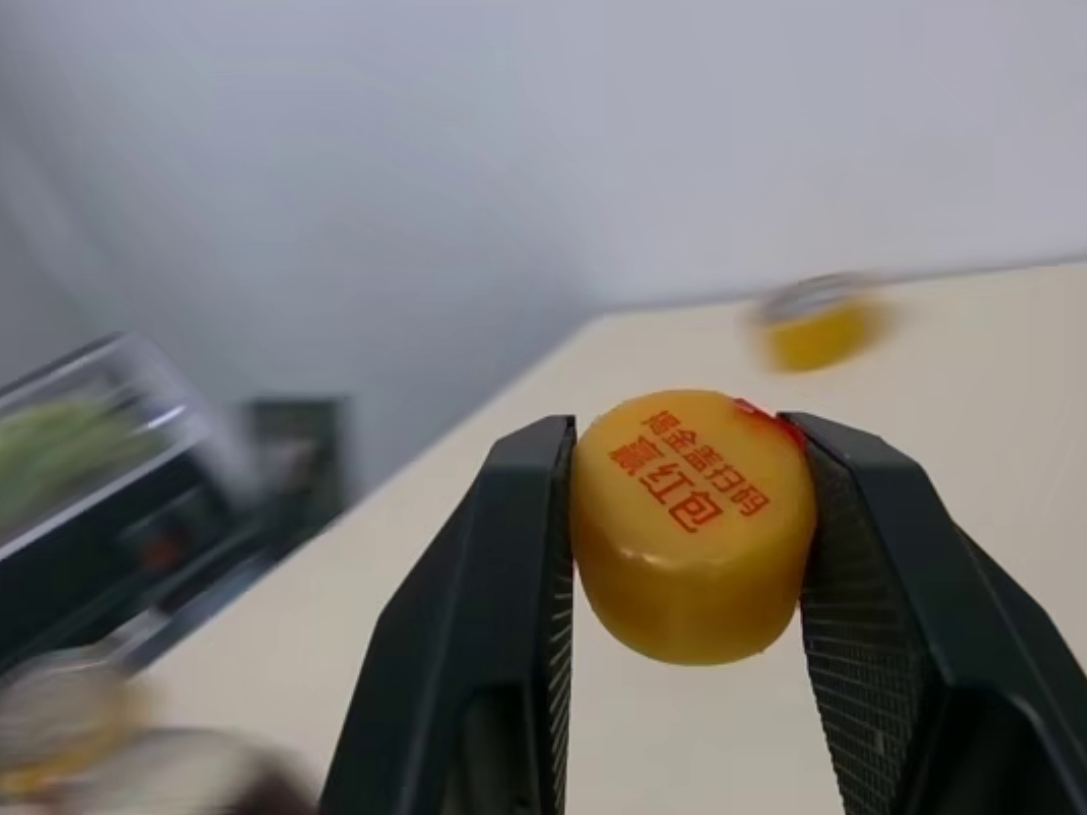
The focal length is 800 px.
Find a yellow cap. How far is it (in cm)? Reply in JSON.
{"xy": [691, 484], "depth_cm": 8.6}
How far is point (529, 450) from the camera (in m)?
0.085
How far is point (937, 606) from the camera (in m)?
0.063
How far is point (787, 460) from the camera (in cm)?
8.8
